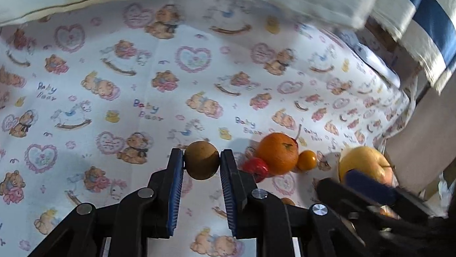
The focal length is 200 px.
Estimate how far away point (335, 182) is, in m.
0.108
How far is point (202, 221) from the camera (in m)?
0.157
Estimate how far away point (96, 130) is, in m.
0.188
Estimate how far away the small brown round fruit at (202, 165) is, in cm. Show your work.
Real size ≈ 2.5 cm
Edges: (199, 141), (204, 180)
Size in the image = √((204 − 199)² + (180 − 141)²) = 39 px
Distance from the camera = focal length × real size ÷ size in the image = 200 × 2.5 ÷ 39 = 12.8 cm
